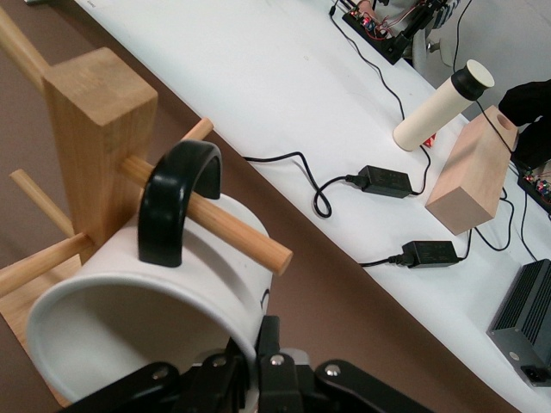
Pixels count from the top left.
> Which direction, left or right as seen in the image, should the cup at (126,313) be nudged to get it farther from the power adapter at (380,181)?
Left.
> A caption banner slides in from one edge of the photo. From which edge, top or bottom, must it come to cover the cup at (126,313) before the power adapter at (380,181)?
Bottom.
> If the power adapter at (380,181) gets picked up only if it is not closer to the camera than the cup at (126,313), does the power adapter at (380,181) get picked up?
Yes.
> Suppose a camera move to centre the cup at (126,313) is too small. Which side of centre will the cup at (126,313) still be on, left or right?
Left.
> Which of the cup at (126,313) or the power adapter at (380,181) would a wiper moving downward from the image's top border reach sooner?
The power adapter.
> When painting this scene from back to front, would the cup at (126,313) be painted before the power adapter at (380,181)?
No.
